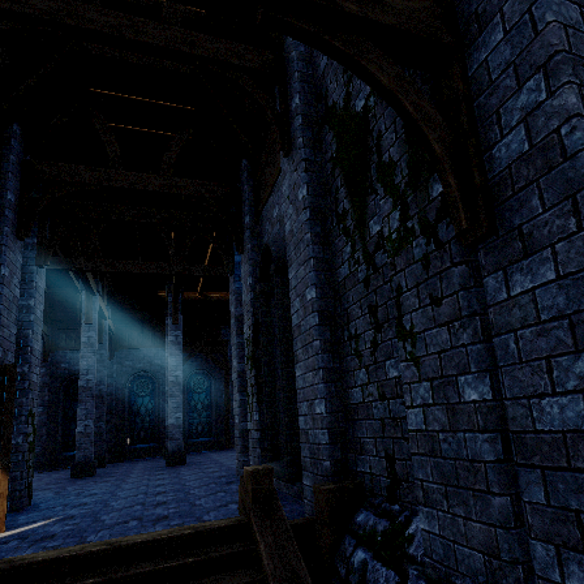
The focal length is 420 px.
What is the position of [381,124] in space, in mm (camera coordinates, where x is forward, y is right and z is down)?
(3837, 834, -1505)

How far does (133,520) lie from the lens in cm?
660

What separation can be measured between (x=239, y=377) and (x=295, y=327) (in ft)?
16.8

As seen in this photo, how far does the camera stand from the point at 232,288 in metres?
11.7

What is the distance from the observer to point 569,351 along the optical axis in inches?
74.4

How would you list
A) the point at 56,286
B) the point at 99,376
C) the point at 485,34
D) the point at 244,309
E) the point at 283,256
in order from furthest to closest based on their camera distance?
the point at 56,286, the point at 99,376, the point at 244,309, the point at 283,256, the point at 485,34

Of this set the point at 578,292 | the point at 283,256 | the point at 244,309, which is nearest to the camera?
the point at 578,292

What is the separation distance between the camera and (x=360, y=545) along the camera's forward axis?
3.79 meters

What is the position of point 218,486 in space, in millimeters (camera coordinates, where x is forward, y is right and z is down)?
(9231, -1592, 4369)

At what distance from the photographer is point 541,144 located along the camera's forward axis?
6.96 feet

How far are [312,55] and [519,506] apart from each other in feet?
21.7

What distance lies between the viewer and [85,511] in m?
7.95

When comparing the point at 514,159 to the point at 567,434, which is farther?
the point at 514,159

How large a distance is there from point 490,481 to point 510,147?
1974 mm

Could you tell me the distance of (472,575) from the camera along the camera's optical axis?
2.43 metres

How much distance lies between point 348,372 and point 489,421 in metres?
2.68

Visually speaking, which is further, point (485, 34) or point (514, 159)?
point (485, 34)

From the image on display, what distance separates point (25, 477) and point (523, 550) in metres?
10.1

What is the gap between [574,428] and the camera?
6.02 feet

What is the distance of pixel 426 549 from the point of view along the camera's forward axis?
290 centimetres

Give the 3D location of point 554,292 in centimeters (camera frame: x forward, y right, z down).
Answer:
(199, 134, 1)

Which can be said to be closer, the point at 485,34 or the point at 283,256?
the point at 485,34

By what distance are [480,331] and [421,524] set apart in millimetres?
1606
